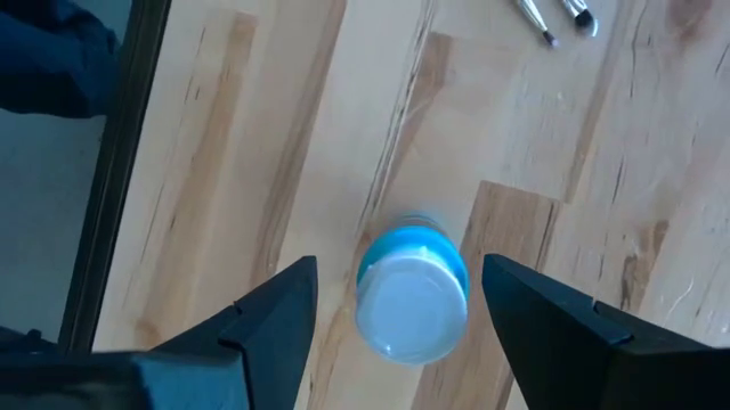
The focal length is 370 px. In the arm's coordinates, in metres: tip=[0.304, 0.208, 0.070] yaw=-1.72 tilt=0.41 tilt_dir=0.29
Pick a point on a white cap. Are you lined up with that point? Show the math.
White cap: pixel (413, 302)
Spot straight below the gripper: (408, 267)
Offset right in the picture ≈ 0.004 m
Offset up in the picture ≈ -0.004 m
Picture right, in the arm's axes = (cos(yaw), sin(yaw)) = (cos(-1.72), sin(-1.72)) = (-0.149, -0.989)
Picture up, in the arm's axes = (-sin(yaw), cos(yaw)) = (0.989, -0.149)
Move = offset right × picture right + offset up × picture up = 0.004 × (-0.149, -0.989) + (-0.004) × (0.989, -0.149) = (-0.005, -0.003) m
Goal = tip + move = (0.304, 0.208) + (-0.005, -0.003) = (0.299, 0.205) m
Length of the move = √((-0.005)² + (-0.003)²) = 0.006 m
Lined up (within 0.02 m)? 0.006 < 0.02, so yes
